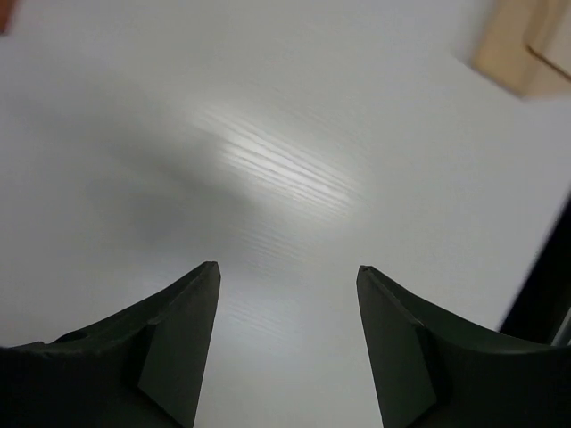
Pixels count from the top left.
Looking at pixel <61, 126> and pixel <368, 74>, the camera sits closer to pixel <61, 126>.
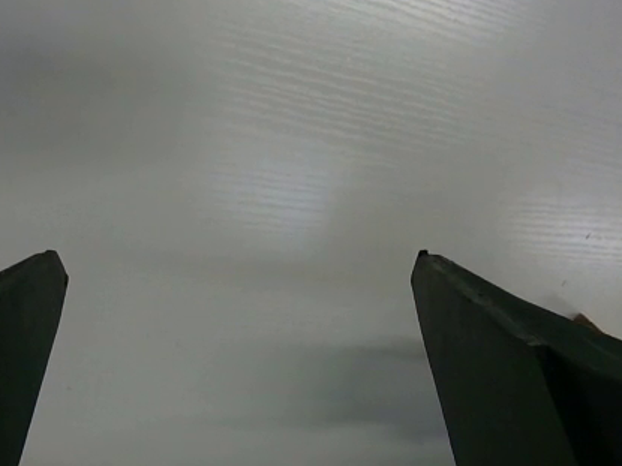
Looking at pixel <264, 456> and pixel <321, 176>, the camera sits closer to pixel <321, 176>.
